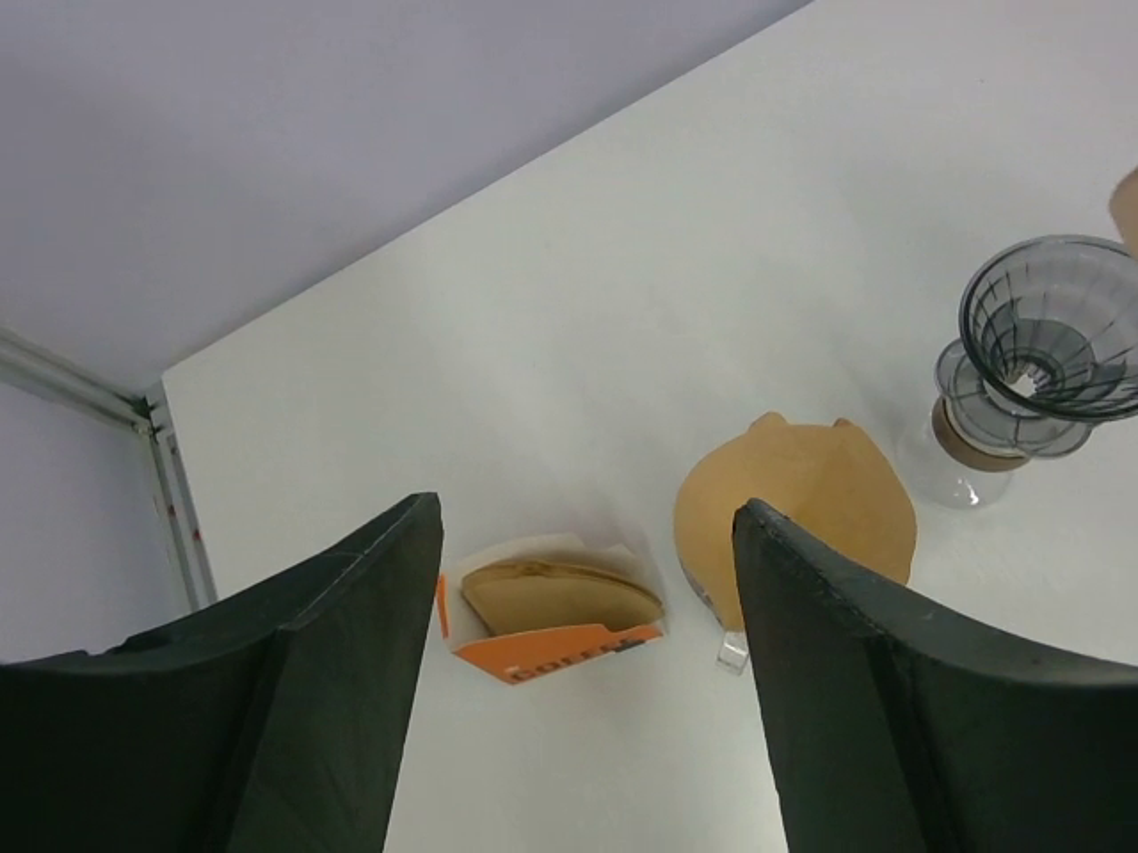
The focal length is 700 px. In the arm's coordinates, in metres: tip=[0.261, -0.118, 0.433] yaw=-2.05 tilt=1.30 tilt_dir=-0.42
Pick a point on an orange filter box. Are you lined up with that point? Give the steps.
Orange filter box: at (527, 656)
Where the gripper would land if it went straight down: (701, 677)
Error right in the image ~ -0.113 m
Error up in the image ~ 0.009 m
Image right, in the arm's axes = (cos(yaw), sin(yaw)) = (cos(-2.05), sin(-2.05)) = (-0.461, -0.887)
Image up, in the arm's axes = (-sin(yaw), cos(yaw)) = (0.887, -0.461)
Move = error right * image right + error up * image up = -0.113 * (-0.461, -0.887) + 0.009 * (0.887, -0.461) = (0.060, 0.096) m
Goal = tip + move = (0.261, -0.118) + (0.060, 0.096) = (0.321, -0.022) m
Distance to move = sqrt(0.060**2 + 0.096**2) = 0.113 m
Lined up (within 0.02 m)? 0.113 >= 0.02, so no
